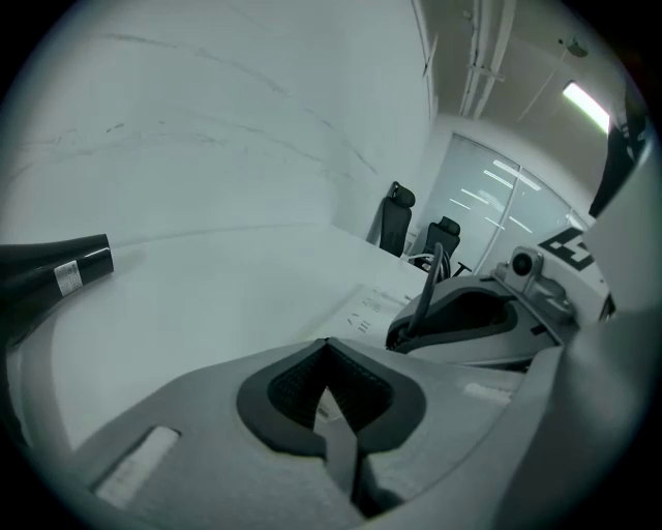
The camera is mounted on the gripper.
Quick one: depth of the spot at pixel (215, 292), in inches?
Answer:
5.9 in
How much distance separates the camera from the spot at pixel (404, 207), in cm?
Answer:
127.2 cm
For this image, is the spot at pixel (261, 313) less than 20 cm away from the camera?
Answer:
yes
